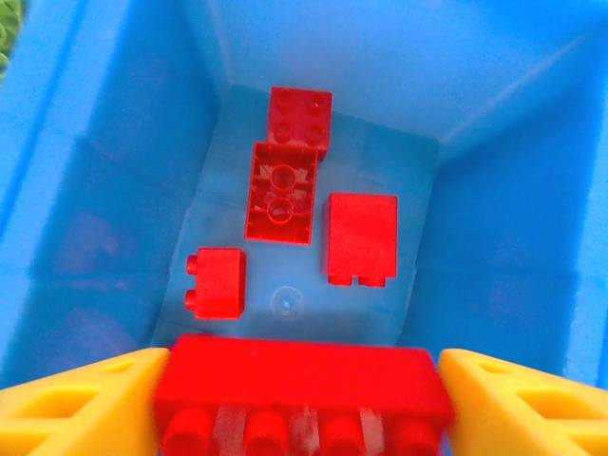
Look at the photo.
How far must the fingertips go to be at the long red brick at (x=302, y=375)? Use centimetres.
1.1cm

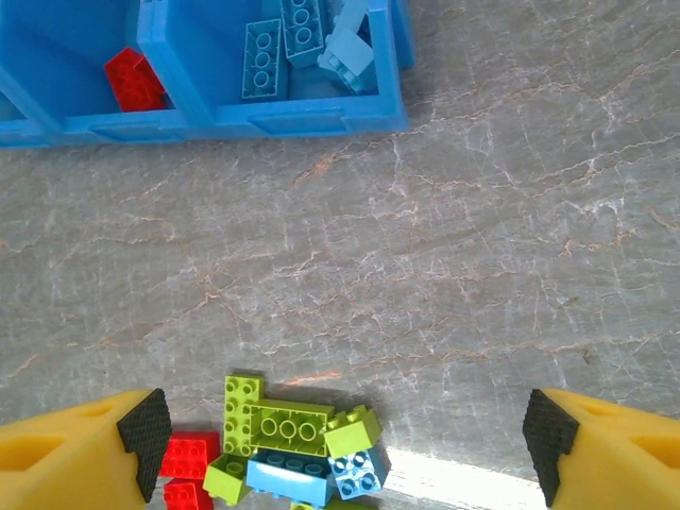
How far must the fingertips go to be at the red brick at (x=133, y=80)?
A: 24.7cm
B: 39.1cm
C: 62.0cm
B

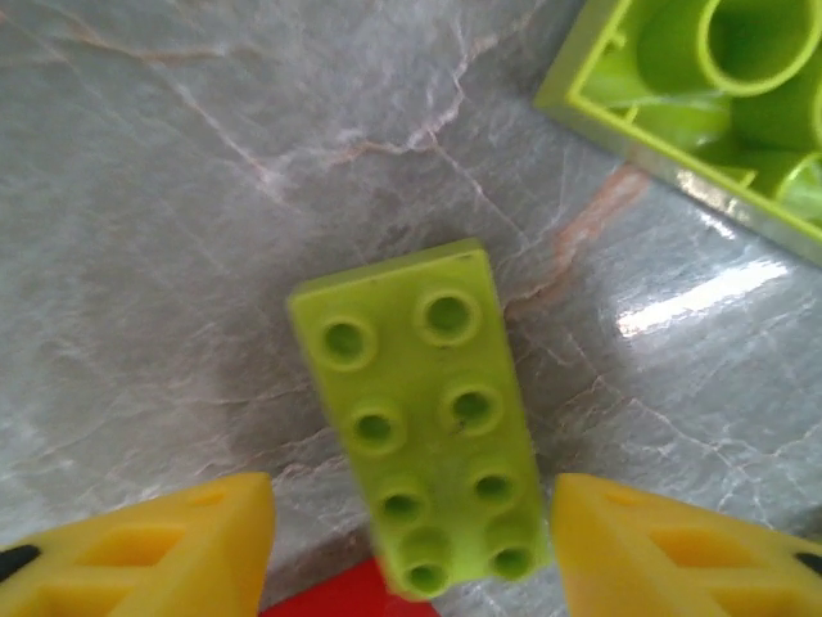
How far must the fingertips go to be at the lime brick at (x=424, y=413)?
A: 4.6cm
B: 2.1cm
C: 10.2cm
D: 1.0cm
B

